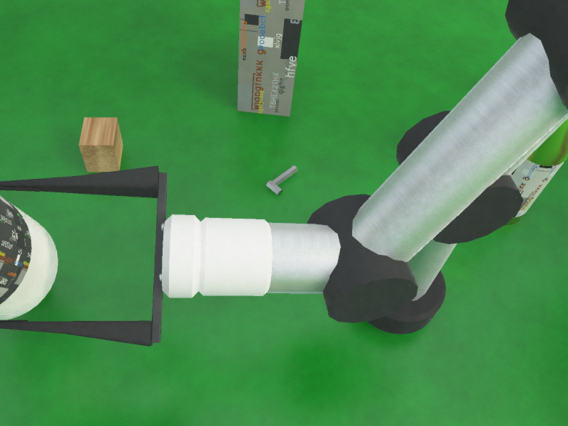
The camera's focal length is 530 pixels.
The distance from the camera to the block @ (101,144) is 55.9 cm.
Point (272,113) is farther from the camera than point (41,323) by 33.2 cm.
Out of the hex key @ (280,179) and point (47,327), the one further from the camera is the hex key @ (280,179).
The direct distance between point (177,303) and the hex key @ (280,179) works out to 18.5 cm.
A string stretched from point (47,327) to the block @ (101,144) would measure 26.8 cm.
The range from the camera to point (366,412) is 45.9 cm.
